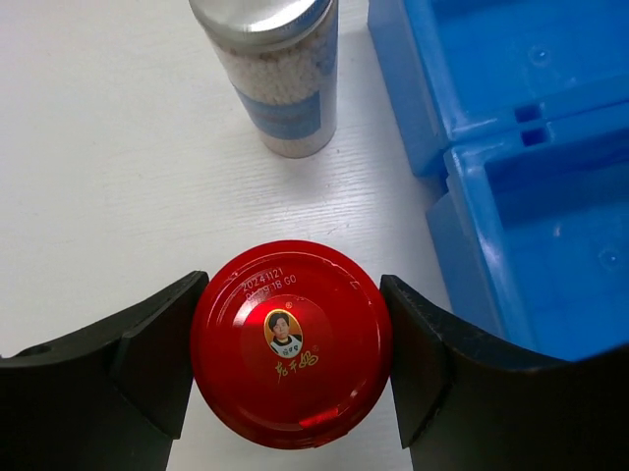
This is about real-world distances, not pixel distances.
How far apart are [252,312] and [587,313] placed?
0.252 meters

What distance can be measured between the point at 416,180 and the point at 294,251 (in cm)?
18.1

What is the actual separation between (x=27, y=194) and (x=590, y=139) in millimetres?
364

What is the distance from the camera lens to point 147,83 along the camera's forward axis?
298 millimetres

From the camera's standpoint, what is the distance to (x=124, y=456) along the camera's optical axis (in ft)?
0.272

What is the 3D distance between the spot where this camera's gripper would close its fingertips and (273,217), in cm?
13.6

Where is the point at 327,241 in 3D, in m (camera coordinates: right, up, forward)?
(0.015, -0.002, 0.276)

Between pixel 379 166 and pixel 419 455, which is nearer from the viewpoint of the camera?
pixel 419 455

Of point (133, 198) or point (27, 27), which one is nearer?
point (133, 198)

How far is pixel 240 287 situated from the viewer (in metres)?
0.118

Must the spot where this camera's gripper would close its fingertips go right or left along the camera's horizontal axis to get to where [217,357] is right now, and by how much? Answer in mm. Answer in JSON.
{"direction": "left", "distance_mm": 21}

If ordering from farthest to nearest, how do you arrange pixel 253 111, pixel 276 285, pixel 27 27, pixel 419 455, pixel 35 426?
pixel 27 27
pixel 253 111
pixel 276 285
pixel 419 455
pixel 35 426

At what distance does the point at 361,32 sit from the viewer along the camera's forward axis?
0.291 metres

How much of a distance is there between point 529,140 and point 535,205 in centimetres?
12.3

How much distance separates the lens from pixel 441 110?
168mm

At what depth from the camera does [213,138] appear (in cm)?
29.0

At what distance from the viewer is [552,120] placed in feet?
0.536

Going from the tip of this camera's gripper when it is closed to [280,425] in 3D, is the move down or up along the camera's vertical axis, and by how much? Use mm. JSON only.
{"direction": "down", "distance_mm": 36}

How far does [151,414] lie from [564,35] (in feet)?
1.148

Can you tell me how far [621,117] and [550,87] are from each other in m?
0.134

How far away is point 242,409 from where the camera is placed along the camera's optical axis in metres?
0.109

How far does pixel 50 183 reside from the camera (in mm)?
295

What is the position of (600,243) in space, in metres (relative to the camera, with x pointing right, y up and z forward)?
(0.201, -0.003, 0.262)

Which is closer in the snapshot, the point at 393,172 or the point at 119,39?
the point at 393,172

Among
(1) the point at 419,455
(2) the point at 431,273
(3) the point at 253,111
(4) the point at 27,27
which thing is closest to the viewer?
(1) the point at 419,455

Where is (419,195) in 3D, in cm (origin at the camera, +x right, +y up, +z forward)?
(8.0, 3.1, 27.5)

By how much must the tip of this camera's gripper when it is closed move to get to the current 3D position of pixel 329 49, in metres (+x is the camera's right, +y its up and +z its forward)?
(0.016, 0.103, 0.025)
